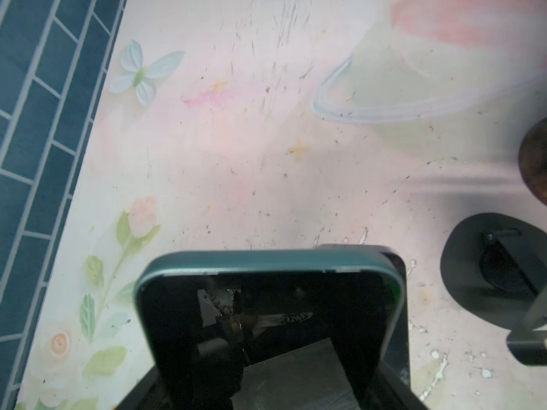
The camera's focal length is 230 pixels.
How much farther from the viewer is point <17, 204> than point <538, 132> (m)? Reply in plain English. Approximately 0.081 m.
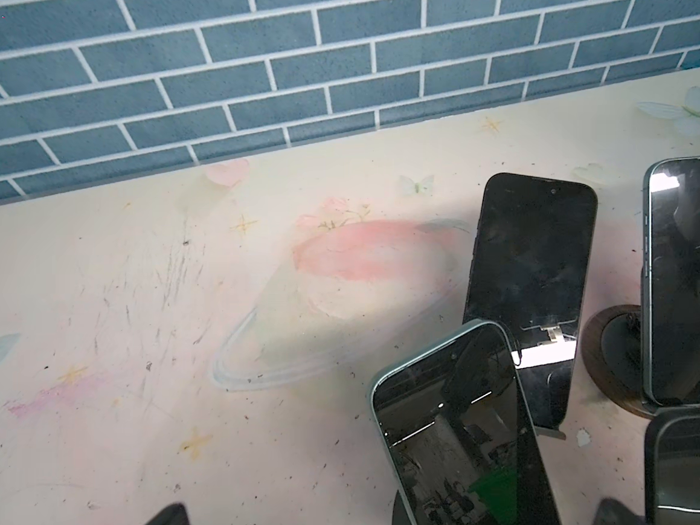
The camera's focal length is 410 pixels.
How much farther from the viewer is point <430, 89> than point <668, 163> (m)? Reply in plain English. Approximately 0.314 m.
